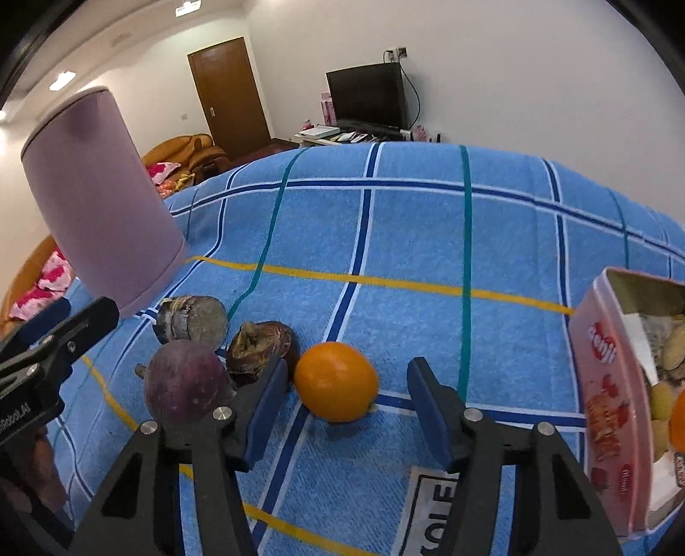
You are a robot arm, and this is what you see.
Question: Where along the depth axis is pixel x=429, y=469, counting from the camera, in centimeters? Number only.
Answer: 10

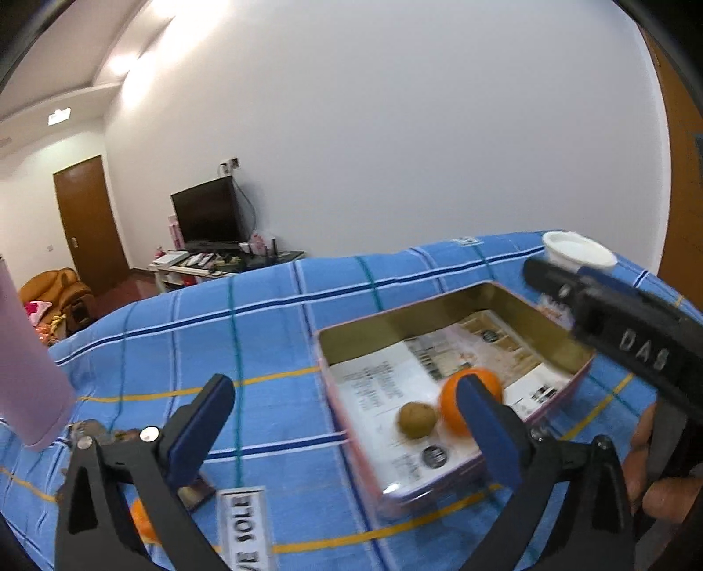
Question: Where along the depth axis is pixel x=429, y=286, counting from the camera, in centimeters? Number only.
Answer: 29

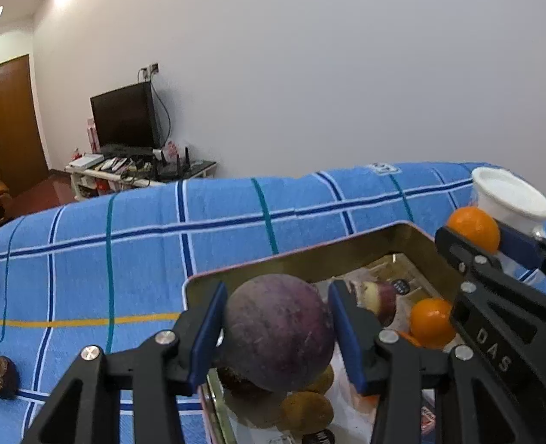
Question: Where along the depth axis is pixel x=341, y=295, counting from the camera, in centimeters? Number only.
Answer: 10

